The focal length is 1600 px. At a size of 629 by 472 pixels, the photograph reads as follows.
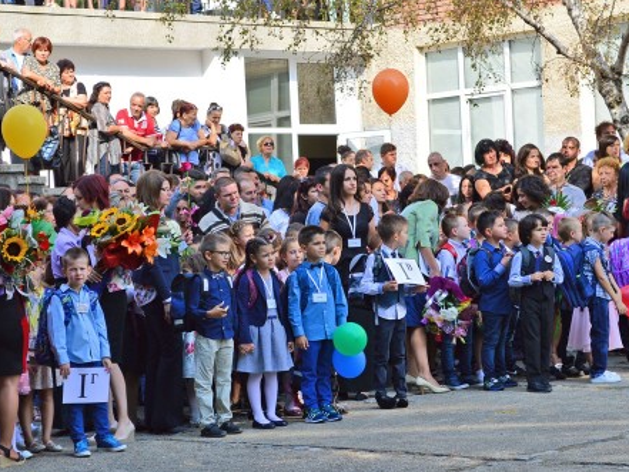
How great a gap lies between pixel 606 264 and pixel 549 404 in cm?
209

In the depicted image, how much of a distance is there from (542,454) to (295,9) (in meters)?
11.9

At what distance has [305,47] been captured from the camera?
26.6m

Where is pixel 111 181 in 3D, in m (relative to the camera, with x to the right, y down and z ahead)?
(-1.69, -0.45, 13.34)

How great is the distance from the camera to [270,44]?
26.2 meters

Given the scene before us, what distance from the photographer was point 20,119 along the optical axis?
14.1m

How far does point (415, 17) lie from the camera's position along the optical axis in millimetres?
22034

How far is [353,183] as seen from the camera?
13345 mm

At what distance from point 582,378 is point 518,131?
1387 centimetres

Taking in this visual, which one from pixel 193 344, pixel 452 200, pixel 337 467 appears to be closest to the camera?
pixel 337 467

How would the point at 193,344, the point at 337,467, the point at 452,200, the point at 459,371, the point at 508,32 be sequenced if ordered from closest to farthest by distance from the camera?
the point at 337,467 → the point at 193,344 → the point at 459,371 → the point at 452,200 → the point at 508,32

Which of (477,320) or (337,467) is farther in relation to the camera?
(477,320)

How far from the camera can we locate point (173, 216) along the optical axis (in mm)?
13588

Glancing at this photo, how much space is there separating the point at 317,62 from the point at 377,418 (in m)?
15.7

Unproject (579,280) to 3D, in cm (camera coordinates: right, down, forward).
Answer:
(227, 38, 1363)

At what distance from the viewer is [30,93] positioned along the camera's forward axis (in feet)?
58.2

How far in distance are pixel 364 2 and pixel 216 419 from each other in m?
9.34

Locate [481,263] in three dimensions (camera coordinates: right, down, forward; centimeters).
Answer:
(141, 23, 1346)

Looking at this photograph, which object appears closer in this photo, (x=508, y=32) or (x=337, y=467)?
(x=337, y=467)

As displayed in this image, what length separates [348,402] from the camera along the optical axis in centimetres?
1318

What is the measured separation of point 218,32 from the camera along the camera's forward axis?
24790 millimetres

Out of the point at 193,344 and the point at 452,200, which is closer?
the point at 193,344

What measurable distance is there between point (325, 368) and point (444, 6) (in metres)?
14.9
